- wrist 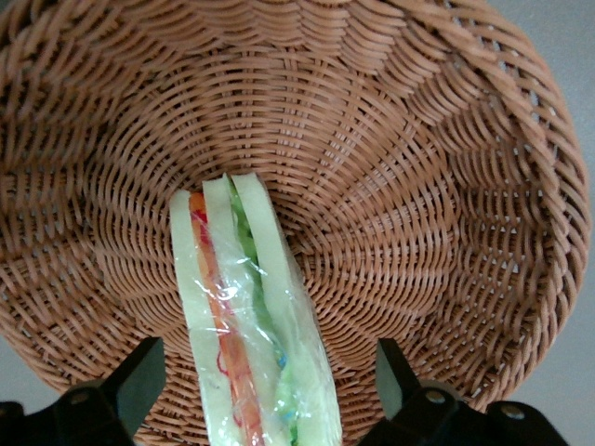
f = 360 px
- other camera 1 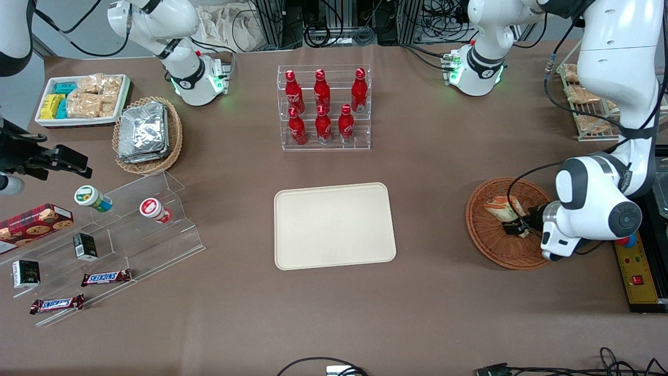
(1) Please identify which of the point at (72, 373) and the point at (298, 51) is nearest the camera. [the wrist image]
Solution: The point at (298, 51)
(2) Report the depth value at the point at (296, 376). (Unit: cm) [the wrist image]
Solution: Approximately 14.9 cm
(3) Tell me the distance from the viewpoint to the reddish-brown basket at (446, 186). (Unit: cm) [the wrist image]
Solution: Approximately 18.8 cm
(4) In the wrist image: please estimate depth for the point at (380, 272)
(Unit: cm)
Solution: Approximately 20.8 cm
